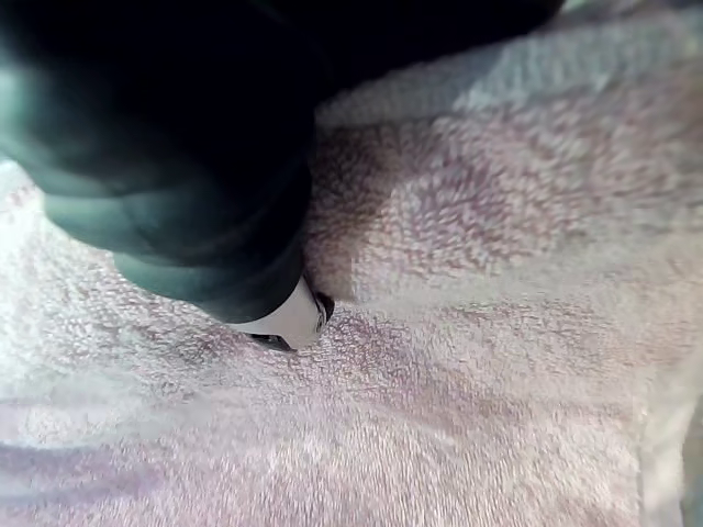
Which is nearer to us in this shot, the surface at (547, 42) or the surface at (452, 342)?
surface at (547, 42)
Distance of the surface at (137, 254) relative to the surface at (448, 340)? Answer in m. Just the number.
0.10
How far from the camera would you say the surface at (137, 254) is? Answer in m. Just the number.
0.07
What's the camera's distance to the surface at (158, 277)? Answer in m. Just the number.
0.07
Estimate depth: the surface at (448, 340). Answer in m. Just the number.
0.12
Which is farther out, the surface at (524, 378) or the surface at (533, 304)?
surface at (524, 378)
